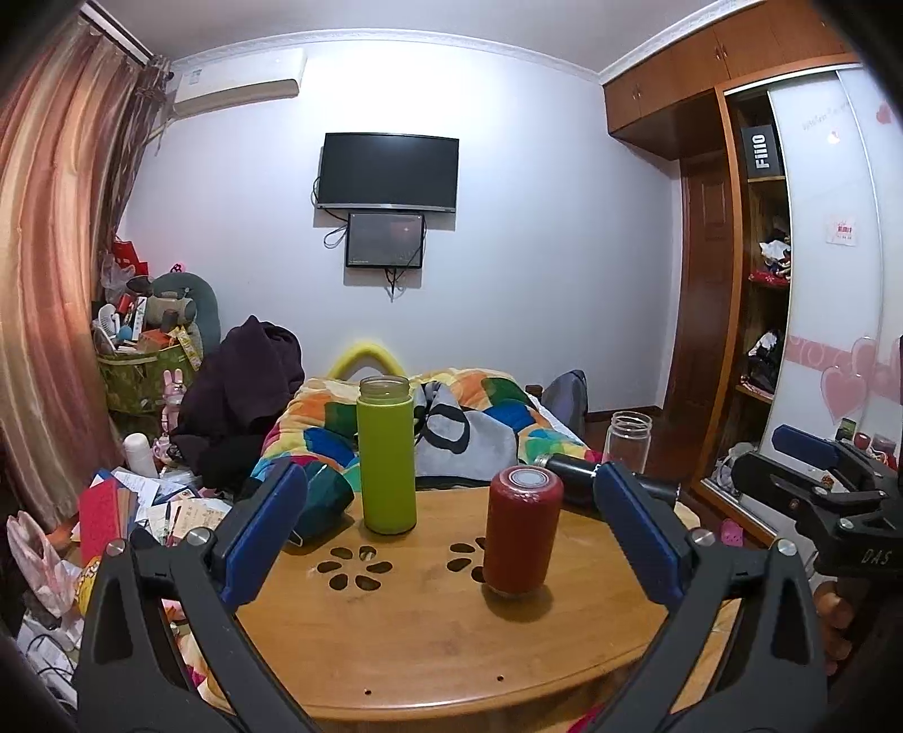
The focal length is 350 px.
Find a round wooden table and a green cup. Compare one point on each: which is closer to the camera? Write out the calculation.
Round wooden table: pixel (429, 637), depth ~ 22.2 cm
Green cup: pixel (386, 457), depth ~ 35.5 cm
Depths: 22.2 < 35.5
Answer: round wooden table
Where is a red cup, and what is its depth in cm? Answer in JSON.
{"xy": [522, 530], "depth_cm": 24.5}
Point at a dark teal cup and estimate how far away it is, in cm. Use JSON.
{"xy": [321, 502], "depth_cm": 34.0}
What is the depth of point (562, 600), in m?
0.26
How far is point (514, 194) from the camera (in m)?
1.83
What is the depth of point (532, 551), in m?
0.25
